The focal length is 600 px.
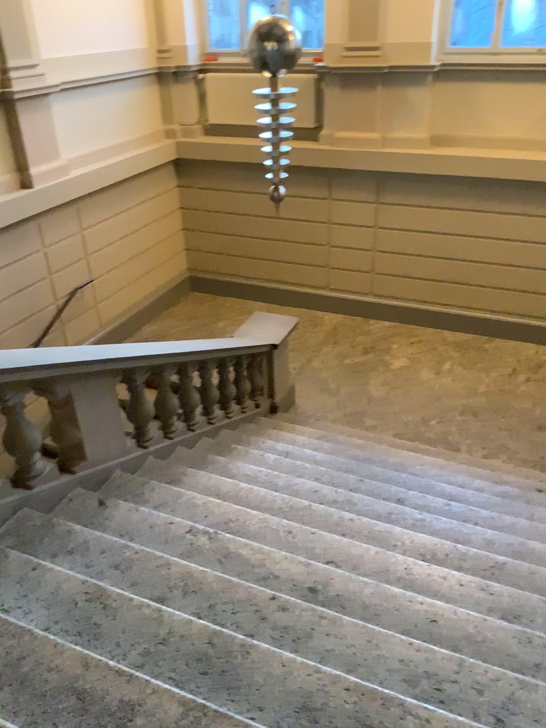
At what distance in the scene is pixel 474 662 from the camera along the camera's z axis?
2.26m

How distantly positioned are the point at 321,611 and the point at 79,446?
5.56 ft

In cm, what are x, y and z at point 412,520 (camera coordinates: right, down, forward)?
(84, 98, 361)

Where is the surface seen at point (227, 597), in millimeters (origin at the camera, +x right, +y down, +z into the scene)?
(-183, 994, 2482)

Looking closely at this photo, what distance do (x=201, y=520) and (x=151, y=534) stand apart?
323 millimetres

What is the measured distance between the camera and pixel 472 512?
3867mm

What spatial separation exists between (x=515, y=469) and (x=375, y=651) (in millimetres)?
3051

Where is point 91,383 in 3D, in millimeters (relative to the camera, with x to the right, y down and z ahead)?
(-1014, 156, 3379)

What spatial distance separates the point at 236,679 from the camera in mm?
2016

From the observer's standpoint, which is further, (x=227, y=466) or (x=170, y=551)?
(x=227, y=466)

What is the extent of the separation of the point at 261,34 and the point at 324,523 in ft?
11.8

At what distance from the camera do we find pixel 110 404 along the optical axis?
360 centimetres

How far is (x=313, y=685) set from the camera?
2008 mm

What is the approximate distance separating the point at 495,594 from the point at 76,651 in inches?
74.5

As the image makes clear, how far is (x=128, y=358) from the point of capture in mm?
3498

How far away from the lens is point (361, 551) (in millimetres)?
3078

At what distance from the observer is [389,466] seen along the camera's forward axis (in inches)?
183

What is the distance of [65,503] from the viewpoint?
3127mm

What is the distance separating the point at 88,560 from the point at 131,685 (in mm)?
875
